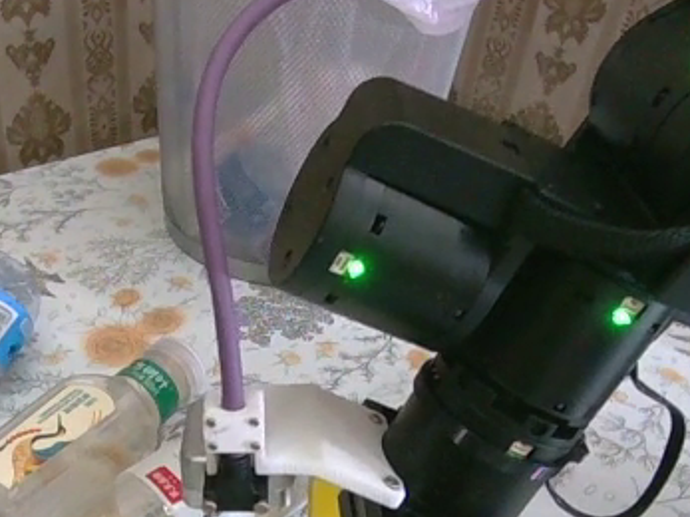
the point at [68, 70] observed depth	73.2 centimeters
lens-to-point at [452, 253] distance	22.9 centimeters
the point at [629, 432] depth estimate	52.2 centimeters
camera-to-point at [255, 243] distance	59.1 centimeters
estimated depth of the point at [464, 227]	23.0 centimeters
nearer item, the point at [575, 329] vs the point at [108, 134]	the point at [575, 329]
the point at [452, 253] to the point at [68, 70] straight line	60.8 centimeters
